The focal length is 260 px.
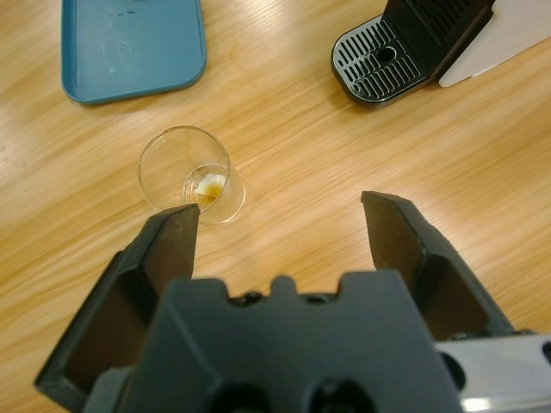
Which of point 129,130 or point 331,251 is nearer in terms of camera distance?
point 331,251

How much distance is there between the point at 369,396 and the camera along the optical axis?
0.040 m

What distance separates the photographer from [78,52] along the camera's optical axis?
298 mm

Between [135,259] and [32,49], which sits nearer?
[135,259]

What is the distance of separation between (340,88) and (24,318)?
1.416 ft

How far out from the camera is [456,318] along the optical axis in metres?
0.072

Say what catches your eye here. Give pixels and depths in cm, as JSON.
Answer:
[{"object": "teal tray", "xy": [132, 45], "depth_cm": 29.5}]

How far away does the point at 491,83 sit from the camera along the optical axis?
27.4 centimetres

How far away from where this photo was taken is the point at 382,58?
10.19 inches

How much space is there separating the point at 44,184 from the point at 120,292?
31.5 cm

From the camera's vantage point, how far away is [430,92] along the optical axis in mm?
276

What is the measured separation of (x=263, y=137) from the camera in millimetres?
280

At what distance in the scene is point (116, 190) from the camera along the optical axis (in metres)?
0.282

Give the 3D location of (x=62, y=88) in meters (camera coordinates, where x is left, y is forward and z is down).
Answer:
(0.260, 0.297, -0.160)

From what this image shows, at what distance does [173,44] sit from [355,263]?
1.049 feet

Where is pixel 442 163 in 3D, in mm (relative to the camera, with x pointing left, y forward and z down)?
(-169, 268, -62)

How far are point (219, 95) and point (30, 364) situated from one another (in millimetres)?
361
